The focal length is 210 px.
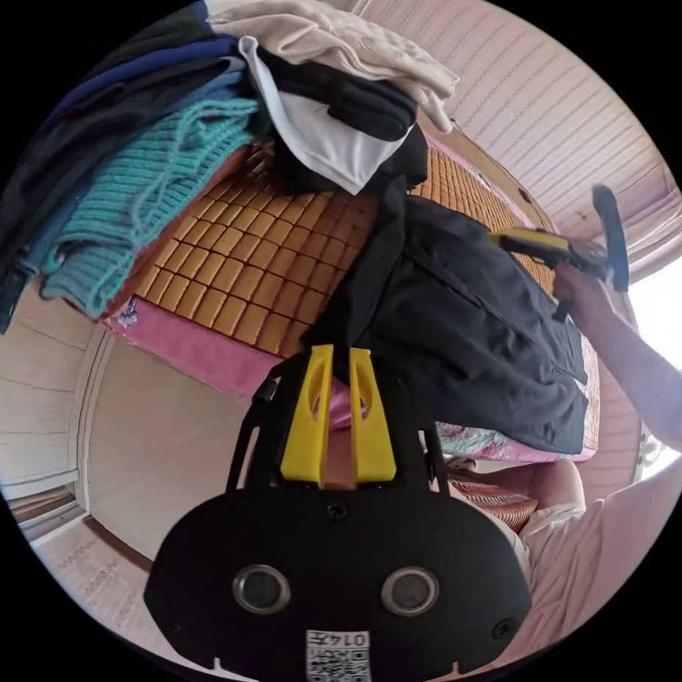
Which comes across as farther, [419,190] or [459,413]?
[419,190]

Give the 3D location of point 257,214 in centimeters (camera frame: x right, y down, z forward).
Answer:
(-11.2, -16.9, 23.8)

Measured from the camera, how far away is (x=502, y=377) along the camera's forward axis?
0.851 feet

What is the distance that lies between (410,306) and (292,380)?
0.183 meters

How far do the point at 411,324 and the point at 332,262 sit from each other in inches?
4.79

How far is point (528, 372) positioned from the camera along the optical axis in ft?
0.989

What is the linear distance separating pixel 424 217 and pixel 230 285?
0.297 m

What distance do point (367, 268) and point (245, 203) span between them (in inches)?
7.77

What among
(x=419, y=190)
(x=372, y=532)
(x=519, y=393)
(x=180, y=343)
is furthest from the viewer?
(x=419, y=190)

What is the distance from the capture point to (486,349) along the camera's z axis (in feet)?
0.881

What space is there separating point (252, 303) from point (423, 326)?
0.631ft

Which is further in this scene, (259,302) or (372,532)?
(259,302)

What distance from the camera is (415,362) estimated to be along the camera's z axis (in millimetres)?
224

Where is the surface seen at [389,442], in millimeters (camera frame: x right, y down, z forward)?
(17, 36, 69)

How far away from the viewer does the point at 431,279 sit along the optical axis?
251 millimetres

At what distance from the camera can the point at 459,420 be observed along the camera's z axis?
234 mm

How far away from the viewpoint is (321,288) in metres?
0.236

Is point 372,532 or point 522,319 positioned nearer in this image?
point 372,532

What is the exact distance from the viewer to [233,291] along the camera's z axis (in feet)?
0.681

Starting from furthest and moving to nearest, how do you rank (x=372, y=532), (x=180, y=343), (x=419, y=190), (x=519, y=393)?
1. (x=419, y=190)
2. (x=519, y=393)
3. (x=180, y=343)
4. (x=372, y=532)

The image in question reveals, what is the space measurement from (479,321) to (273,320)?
286 mm

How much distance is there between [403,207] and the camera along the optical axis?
0.825ft

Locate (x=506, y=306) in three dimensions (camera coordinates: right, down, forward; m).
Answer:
(0.308, -0.066, 0.314)
